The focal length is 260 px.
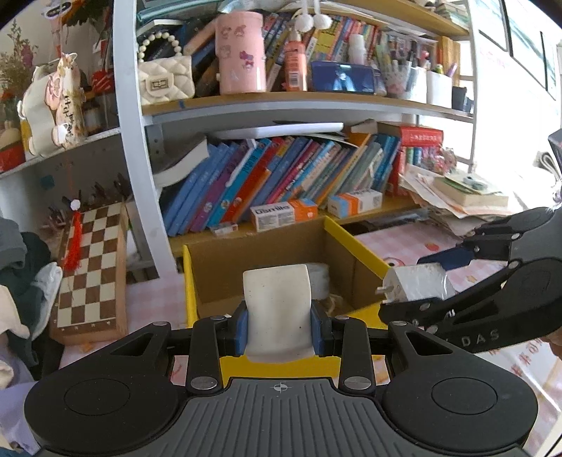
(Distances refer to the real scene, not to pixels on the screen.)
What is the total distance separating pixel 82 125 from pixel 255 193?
0.408 meters

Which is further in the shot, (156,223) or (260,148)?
(260,148)

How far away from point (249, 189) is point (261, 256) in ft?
0.684

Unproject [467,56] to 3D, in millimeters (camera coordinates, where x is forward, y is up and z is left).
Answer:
(530, 614, -612)

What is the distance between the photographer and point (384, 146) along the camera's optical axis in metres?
0.653

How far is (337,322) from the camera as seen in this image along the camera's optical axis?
0.102 m

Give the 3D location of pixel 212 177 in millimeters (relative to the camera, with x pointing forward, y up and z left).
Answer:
(536, 140, 148)

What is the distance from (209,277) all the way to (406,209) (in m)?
0.553

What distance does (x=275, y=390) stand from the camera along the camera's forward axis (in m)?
0.058

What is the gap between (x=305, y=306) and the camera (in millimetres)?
134

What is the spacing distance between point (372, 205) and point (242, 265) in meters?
0.396

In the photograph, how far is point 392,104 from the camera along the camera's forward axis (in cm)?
52.0

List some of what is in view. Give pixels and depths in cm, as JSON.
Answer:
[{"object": "chessboard", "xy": [91, 267], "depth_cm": 36.7}, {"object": "white eraser-like block", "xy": [278, 309], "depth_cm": 13.2}, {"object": "charger plug", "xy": [415, 283], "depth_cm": 17.8}]

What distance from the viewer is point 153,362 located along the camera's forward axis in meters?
0.065

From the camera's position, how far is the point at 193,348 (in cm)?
7.6

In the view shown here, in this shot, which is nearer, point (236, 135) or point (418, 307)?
point (418, 307)

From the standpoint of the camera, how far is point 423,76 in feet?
1.581
